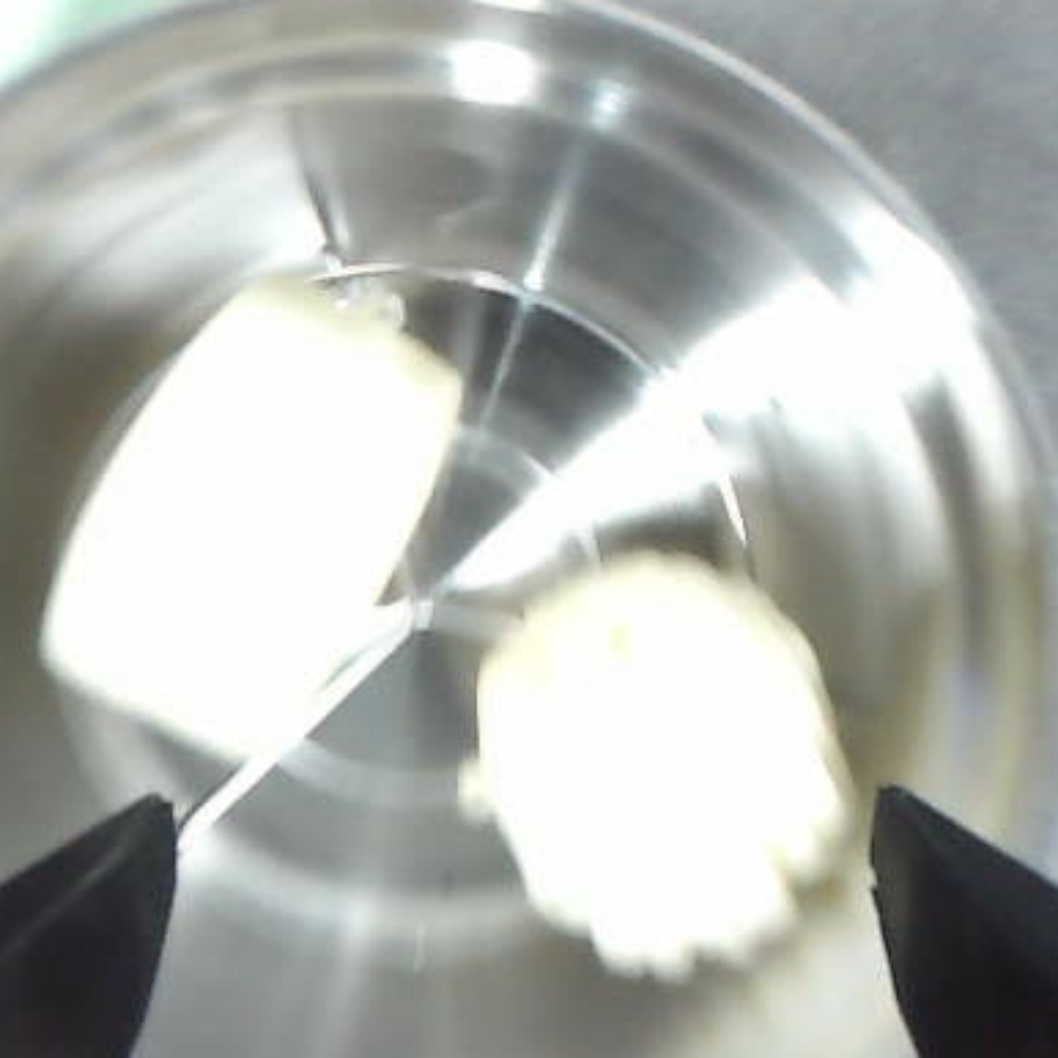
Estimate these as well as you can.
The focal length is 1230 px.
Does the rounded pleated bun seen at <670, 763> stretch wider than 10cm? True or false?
false
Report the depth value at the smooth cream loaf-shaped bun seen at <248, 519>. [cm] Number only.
15.3
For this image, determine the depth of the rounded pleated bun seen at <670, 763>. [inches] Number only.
6.5
